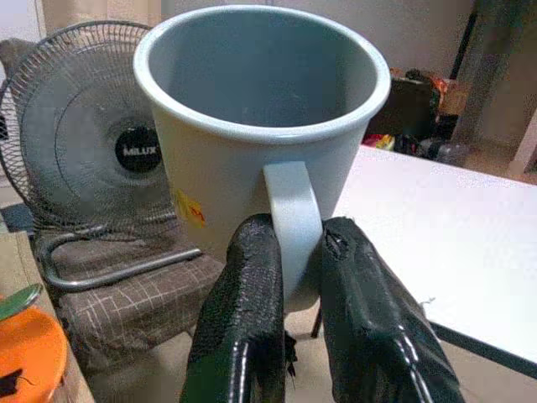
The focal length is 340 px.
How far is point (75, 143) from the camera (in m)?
0.613
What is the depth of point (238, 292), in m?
0.064
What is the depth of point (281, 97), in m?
0.151
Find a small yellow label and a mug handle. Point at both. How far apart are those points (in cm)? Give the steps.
Small yellow label: at (189, 207), depth: about 12.5 cm
Mug handle: at (297, 222), depth: about 8.4 cm
Gap in the image plane: about 3.6 cm
Depth gap = 12.5 - 8.4 = 4.1 cm
Straight-line distance = sqrt(gap in the image plane^2 + depth gap^2) = sqrt(3.6^2 + 4.1^2) = 5.5 cm
